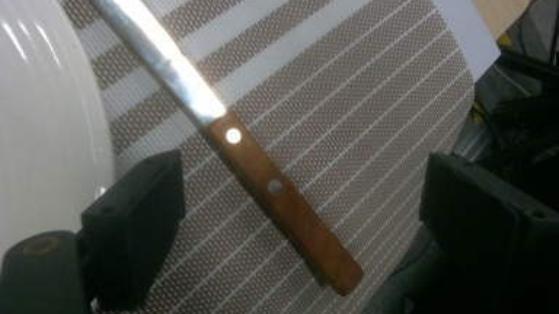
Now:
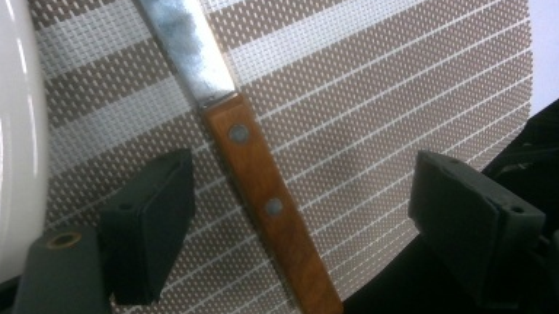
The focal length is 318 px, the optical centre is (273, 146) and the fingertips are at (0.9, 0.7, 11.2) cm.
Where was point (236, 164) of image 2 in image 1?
[238, 161]
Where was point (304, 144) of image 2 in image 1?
[288, 139]
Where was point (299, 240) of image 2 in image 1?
[303, 212]
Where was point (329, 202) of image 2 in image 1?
[323, 182]
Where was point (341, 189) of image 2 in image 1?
[329, 169]
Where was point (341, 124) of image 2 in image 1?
[313, 118]
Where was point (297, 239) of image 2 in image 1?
[301, 211]
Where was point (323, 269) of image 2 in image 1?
[333, 238]
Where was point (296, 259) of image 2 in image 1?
[305, 228]
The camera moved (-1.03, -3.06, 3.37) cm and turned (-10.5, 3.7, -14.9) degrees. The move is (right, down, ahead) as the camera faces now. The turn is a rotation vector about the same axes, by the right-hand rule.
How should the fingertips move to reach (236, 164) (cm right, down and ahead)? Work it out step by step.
Match in image 1: (238, 161)
Lens distortion: small
Without the rotation = (238, 161) rotated by (10.5, -3.7, 14.9) degrees = (222, 90)
Disparity in y = 90 - 164 = -74 px
Pixels from centre = 90 - 146 = -56 px
Depth = (focal length * move down - pixels from centre * move ahead) / disparity = (318 * (-3.06) - (-56) * 3.37) / (-74) = (-973.08 - (-188.72)) / (-74) = -784.36 / (-74) = 10.6 cm
Right of the camera = (x - centre x) * depth / focal length = (236 - 273) * 10.6 / 318 = -1.2 cm
Down from the camera = (y - centre y) * depth / focal length = (164 - 146) * 10.6 / 318 = 0.6 cm
Offset = (right, down, depth) - fingertips = (-1.2, 0.6, 10.6) - (0.9, 0.7, 11.2) = (-2.1, -0.1, -0.6) cm
Between the fingers? maybe
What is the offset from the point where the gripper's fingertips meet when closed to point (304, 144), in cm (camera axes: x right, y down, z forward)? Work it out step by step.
Match in image 1: (288, 139)
Lens distortion: small
Without the rotation = (288, 139) rotated by (10.5, -3.7, 14.9) degrees = (277, 82)
Disparity in y = 82 - 144 = -62 px
Pixels from centre = 82 - 146 = -64 px
Depth = (focal length * move down - pixels from centre * move ahead) / disparity = (318 * (-3.06) - (-64) * 3.37) / (-62) = (-973.08 - (-215.68)) / (-62) = -757.4 / (-62) = 12.2 cm
Right of the camera = (x - centre x) * depth / focal length = (304 - 273) * 12.2 / 318 = 1.2 cm
Down from the camera = (y - centre y) * depth / focal length = (144 - 146) * 12.2 / 318 = -0.1 cm
Offset = (right, down, depth) - fingertips = (1.2, -0.1, 12.2) - (0.9, 0.7, 11.2) = (0.3, -0.8, 1.0) cm
Between the fingers? maybe
